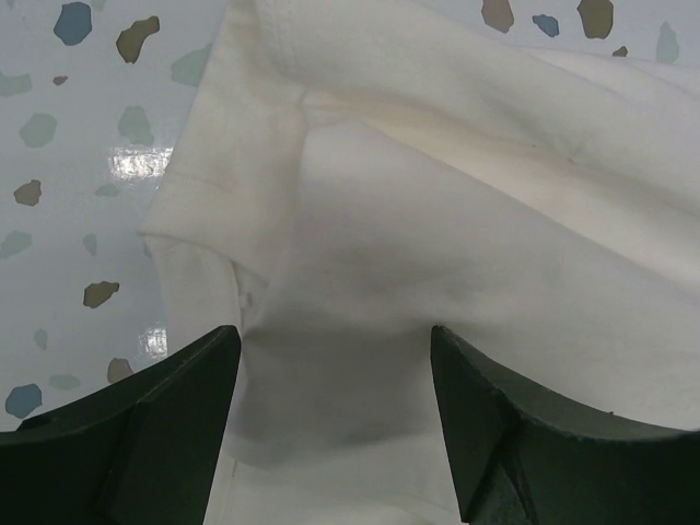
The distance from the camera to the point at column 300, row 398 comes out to 0.16m.
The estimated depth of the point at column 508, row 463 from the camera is 0.08m.
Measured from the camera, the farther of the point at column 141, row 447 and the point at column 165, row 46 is the point at column 165, row 46.
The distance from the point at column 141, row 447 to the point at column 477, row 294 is 0.11m.
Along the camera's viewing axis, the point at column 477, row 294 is 0.15m out.
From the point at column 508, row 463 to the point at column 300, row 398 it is 0.10m.
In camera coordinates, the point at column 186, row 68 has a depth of 0.16m.
